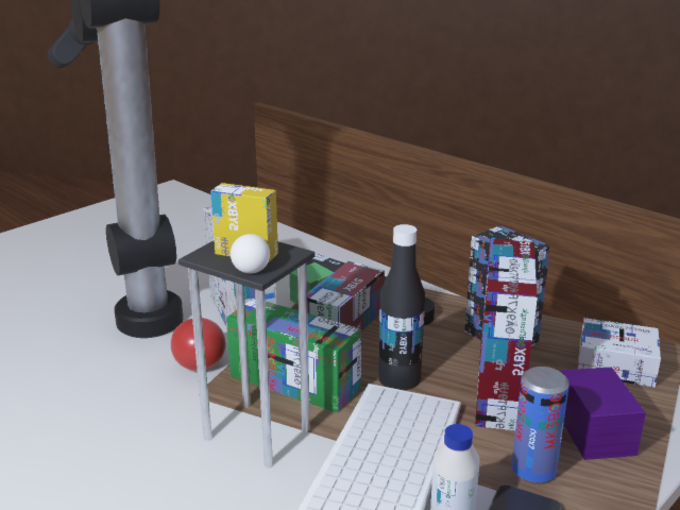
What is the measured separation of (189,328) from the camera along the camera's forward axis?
115.0cm

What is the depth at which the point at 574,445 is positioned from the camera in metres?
1.02

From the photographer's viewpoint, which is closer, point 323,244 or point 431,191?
point 323,244

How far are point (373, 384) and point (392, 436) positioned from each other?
0.443ft

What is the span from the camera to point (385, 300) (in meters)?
1.08

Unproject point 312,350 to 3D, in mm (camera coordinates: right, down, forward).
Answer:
(-35, 124, 1064)

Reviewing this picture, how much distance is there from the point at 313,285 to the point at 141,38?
0.46 meters

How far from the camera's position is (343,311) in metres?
1.20

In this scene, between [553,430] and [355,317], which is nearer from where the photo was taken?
[553,430]

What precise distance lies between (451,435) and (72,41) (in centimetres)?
94.5

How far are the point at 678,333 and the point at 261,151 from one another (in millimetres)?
1082

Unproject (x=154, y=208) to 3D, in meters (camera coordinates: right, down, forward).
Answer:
(-0.271, -0.068, 1.200)

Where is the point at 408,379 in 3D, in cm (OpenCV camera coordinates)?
(9.4, 17.2, 112.7)

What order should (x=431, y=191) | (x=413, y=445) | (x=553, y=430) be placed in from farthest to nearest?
(x=431, y=191)
(x=413, y=445)
(x=553, y=430)

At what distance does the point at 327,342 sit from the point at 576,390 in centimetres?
31.9

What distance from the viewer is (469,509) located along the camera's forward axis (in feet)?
2.93

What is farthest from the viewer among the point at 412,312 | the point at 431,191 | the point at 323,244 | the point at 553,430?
the point at 431,191

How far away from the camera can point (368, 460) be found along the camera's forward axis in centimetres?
97.5

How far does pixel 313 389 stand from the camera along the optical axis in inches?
42.92

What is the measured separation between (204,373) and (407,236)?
12.06 inches

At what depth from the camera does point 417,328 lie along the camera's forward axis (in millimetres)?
1097

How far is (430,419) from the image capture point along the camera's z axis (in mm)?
1047
